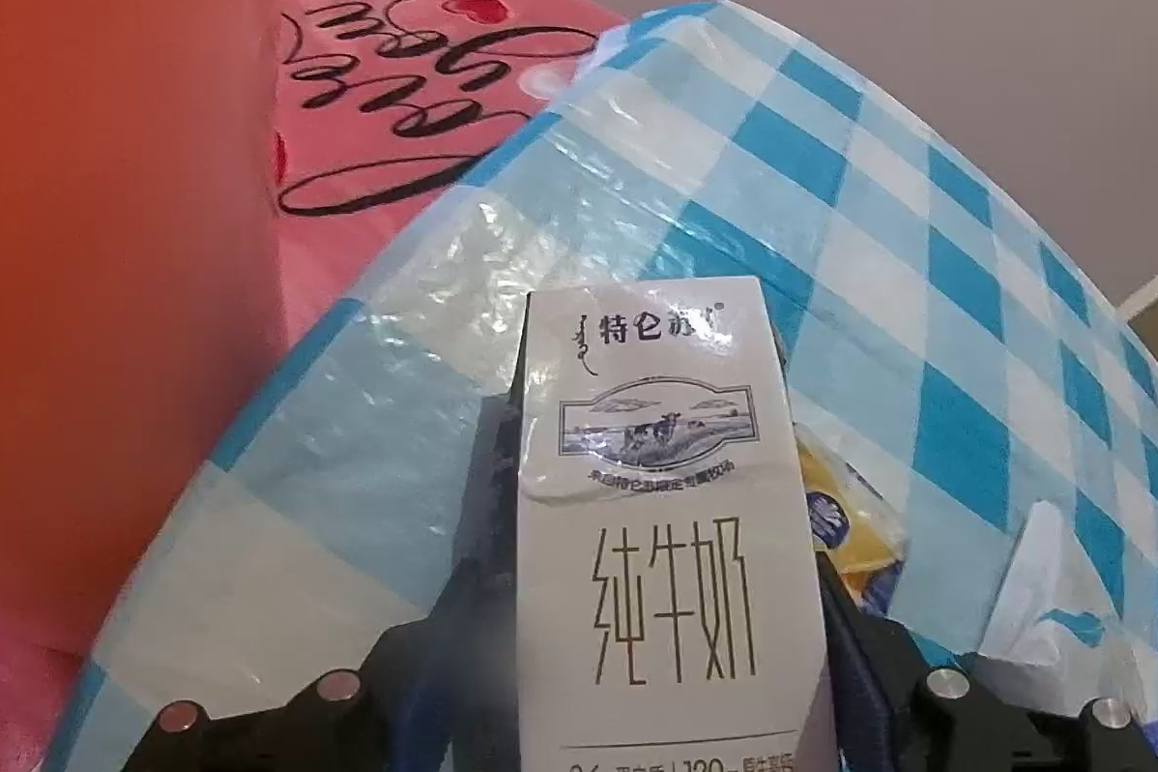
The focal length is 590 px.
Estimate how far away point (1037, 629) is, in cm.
15.7
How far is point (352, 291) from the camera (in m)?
0.143
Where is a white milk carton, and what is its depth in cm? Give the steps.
Location: (663, 579)
Edge pixels: (515, 604), (820, 592)
Size in pixels = √((820 − 515)² + (604 − 592)²) = 305 px
Real size ≈ 5.5 cm
Distance = focal length × real size / size in pixels = 590 × 5.5 / 305 = 10.6 cm
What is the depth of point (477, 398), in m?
0.144
